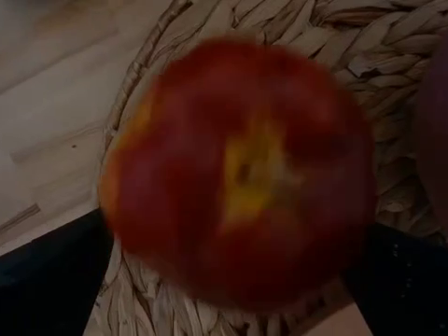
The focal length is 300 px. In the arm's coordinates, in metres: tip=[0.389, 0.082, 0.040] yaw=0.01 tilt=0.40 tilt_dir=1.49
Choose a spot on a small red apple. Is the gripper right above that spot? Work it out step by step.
Small red apple: at (243, 168)
Spot straight below the gripper: (226, 223)
Offset right in the picture ~ -0.003 m
Offset up in the picture ~ 0.017 m
Picture right, in the arm's axes = (cos(yaw), sin(yaw)) = (cos(0.01), sin(0.01)) = (1.000, 0.010)
Picture up, in the arm's axes = (-sin(yaw), cos(yaw)) = (-0.010, 1.000)
Move = offset right * picture right + offset up * picture up = -0.003 * (1.000, 0.010) + 0.017 * (-0.010, 1.000) = (-0.003, 0.017) m
Goal = tip + move = (0.389, 0.082) + (-0.003, 0.017) = (0.386, 0.099) m
Length of the move = sqrt((-0.003)**2 + 0.017**2) = 0.017 m
Lined up (within 0.02 m)? 0.017 < 0.02, so yes
